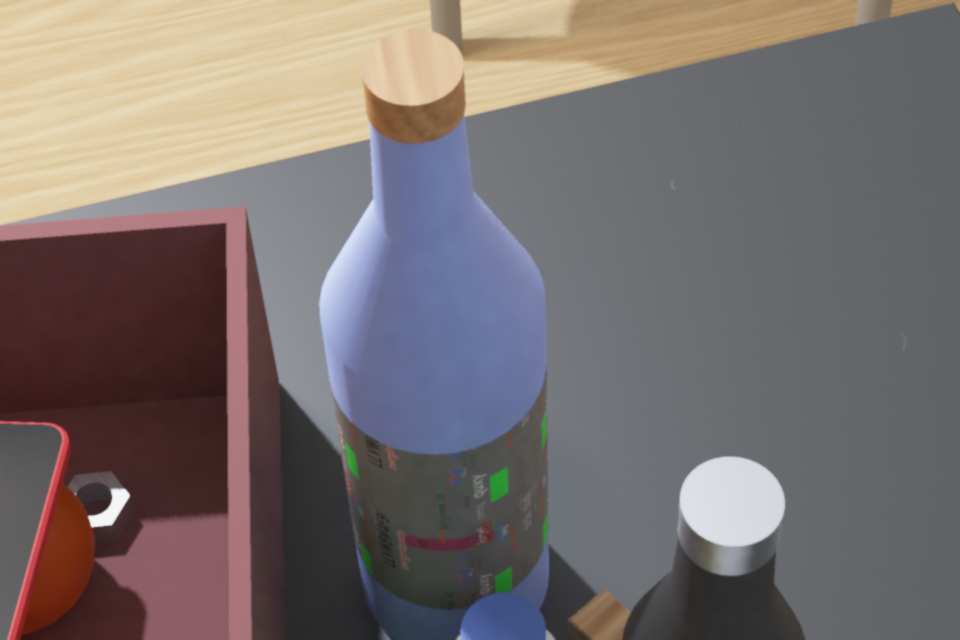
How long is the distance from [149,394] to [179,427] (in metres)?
0.020

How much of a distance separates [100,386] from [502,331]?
272 mm

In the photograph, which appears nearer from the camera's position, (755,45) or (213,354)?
(213,354)

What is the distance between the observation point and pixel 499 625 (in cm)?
74.9

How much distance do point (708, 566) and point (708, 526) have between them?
0.015 metres

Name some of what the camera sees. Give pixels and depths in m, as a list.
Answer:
- nut (108, 491): 0.880 m

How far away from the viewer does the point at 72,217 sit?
983 millimetres

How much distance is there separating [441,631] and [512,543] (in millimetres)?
60

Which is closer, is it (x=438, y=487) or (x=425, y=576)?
(x=438, y=487)

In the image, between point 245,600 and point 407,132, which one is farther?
point 245,600

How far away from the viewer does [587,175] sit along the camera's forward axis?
0.988 meters

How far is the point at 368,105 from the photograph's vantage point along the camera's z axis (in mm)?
627

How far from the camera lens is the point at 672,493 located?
0.885 meters

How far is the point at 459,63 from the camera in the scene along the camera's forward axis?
62.3cm

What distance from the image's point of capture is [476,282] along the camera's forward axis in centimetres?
67.9

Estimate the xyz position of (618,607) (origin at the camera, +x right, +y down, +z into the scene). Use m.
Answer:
(0.054, 0.112, 0.832)

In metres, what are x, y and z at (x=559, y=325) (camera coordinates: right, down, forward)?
(0.035, 0.002, 0.938)

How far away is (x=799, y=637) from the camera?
0.681m
